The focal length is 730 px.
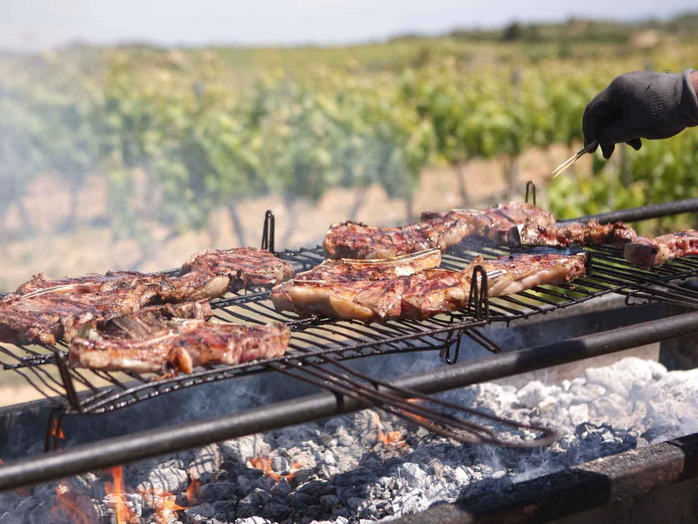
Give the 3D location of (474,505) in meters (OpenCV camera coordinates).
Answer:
(0.46, 0.89, 2.68)

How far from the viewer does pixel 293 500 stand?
363 centimetres

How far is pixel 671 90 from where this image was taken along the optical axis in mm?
3696

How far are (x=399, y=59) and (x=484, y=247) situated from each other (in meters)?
34.4

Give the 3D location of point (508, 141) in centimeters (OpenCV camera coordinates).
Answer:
(285, -215, 1310)

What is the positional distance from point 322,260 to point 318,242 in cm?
413

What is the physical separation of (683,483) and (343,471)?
1.70m

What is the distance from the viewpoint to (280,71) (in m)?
12.3

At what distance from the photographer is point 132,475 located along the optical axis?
3924mm

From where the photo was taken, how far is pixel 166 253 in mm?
10958

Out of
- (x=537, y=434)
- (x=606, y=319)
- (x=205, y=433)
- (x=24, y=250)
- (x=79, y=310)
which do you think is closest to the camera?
(x=205, y=433)

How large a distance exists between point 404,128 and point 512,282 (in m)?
8.64

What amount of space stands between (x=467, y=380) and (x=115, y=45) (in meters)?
27.6

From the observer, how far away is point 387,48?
47611 mm

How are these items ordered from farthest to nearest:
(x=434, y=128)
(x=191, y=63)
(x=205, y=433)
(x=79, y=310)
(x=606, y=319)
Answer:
(x=191, y=63) → (x=434, y=128) → (x=606, y=319) → (x=79, y=310) → (x=205, y=433)

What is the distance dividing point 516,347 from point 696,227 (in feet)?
21.2

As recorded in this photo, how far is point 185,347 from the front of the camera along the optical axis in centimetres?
263

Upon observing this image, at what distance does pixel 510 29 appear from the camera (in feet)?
188

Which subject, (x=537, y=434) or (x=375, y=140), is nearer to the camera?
(x=537, y=434)

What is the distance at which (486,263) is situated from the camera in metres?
3.61

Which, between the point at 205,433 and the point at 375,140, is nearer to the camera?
the point at 205,433

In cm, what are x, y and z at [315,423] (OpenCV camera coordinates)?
(-21, 100, 455)

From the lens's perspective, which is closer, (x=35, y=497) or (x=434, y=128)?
(x=35, y=497)
